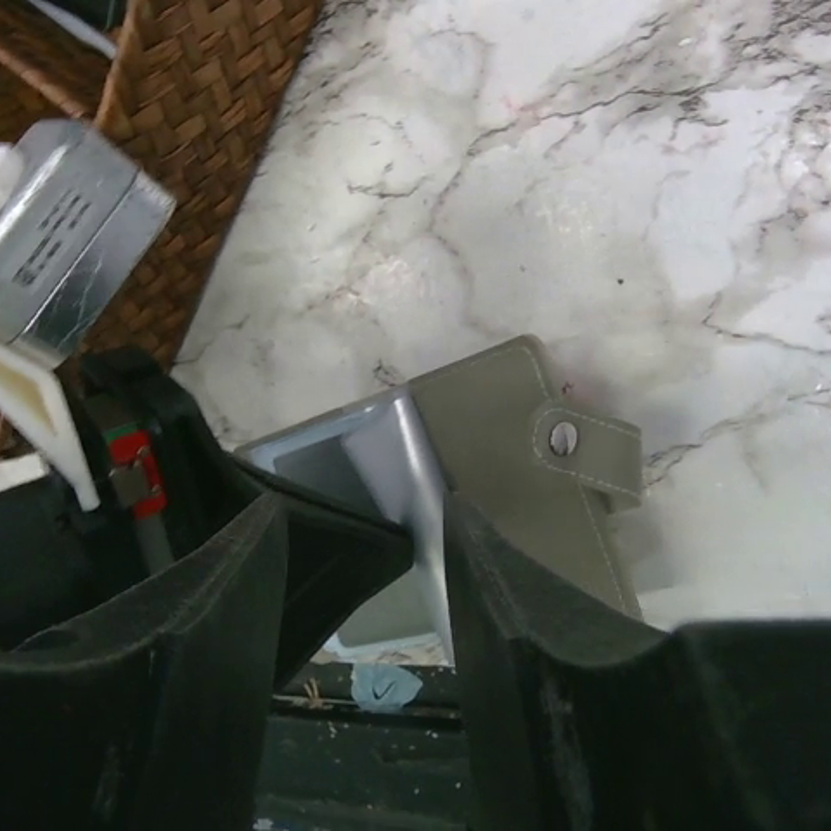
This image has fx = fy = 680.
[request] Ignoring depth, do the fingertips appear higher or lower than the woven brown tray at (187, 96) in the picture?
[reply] Lower.
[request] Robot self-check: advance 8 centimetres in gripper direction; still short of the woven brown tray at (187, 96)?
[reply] Yes.
